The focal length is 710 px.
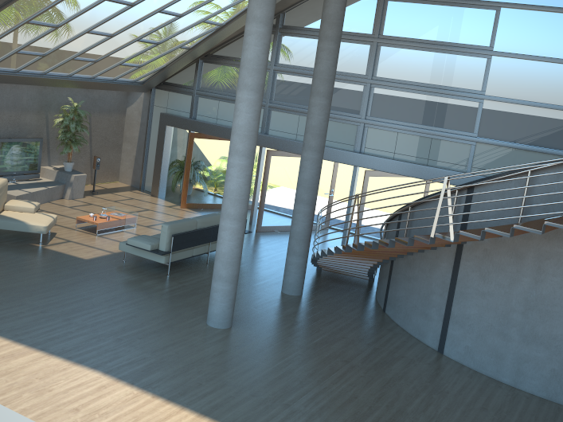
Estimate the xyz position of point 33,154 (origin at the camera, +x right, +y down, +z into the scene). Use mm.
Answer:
(-5992, -1375, 16935)

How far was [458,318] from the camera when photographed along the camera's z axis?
10385 millimetres

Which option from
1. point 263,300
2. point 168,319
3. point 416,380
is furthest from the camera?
point 263,300

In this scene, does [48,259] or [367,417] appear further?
[48,259]

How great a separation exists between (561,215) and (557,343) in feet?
5.60

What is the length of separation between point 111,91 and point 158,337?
37.1 ft

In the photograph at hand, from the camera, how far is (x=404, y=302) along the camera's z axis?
452 inches

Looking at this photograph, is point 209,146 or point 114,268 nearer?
point 114,268

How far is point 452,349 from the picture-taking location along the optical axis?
10.5m

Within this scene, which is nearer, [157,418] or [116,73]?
[157,418]

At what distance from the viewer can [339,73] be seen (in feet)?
51.8

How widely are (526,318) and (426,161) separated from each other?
6.04 m

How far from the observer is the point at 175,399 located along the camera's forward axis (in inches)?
317

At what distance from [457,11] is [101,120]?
10.00m

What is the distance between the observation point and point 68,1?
485 inches

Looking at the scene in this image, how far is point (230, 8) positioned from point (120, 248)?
19.1 feet

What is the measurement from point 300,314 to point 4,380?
492cm

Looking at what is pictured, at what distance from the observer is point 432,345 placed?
10.8 m

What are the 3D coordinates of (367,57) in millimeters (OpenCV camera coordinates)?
(1893, -3376, 15453)

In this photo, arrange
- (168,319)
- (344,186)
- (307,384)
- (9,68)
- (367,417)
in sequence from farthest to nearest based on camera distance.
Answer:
(344,186) → (9,68) → (168,319) → (307,384) → (367,417)

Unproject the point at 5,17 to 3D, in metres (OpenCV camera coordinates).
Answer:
(-4.82, -3.38, 12.16)

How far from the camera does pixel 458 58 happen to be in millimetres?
14569

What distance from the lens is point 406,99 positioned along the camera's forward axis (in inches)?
596
